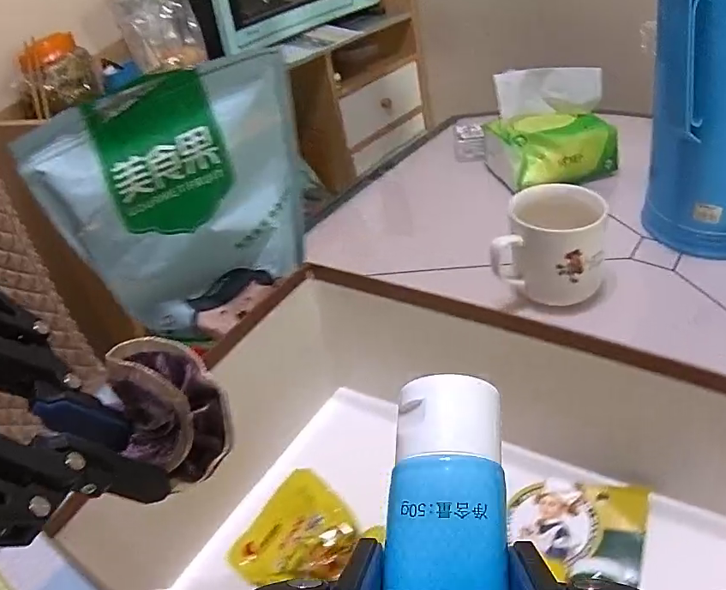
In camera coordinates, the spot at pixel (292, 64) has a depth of 1174 millimetres.
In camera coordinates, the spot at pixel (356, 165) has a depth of 1395 millimetres.
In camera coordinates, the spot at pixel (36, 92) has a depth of 1026 millimetres.
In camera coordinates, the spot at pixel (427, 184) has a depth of 763 millimetres.
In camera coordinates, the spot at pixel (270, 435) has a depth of 439 millimetres.
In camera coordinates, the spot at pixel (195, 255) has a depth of 445 millimetres.
